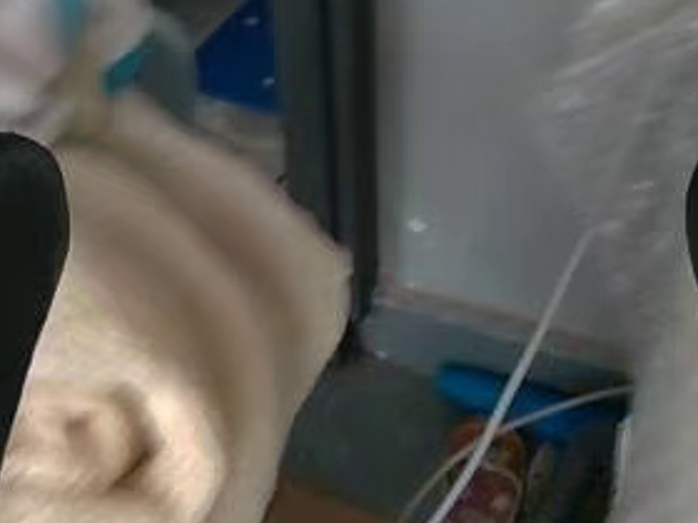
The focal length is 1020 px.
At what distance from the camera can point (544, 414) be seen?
0.998 meters

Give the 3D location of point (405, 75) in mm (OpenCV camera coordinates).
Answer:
(50, -168, 907)

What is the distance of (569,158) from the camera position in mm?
255

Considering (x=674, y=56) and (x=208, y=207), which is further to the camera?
(x=208, y=207)

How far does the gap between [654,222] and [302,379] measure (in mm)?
131

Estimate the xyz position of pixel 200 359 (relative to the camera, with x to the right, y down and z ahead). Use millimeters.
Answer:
(-39, 25, 272)

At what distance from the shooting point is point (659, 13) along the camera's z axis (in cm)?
21.3

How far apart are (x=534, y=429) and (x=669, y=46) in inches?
32.45

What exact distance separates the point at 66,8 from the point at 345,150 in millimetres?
669

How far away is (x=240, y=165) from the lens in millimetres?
336

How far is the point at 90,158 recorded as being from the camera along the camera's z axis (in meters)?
0.284

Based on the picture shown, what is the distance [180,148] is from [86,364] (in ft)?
0.273

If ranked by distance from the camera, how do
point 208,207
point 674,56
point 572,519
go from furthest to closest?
1. point 572,519
2. point 208,207
3. point 674,56

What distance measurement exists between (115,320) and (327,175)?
0.715 meters

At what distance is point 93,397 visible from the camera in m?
0.263

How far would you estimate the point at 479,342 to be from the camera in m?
1.035

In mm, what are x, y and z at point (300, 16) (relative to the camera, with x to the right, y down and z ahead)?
(-42, -211, 857)

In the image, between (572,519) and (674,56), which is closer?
(674,56)

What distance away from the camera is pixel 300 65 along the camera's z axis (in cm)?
89.3

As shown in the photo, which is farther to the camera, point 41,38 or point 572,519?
point 572,519

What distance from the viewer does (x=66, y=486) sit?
25.2 centimetres

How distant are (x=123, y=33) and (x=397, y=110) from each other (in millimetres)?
631

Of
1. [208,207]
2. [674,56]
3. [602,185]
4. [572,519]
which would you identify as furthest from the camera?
[572,519]
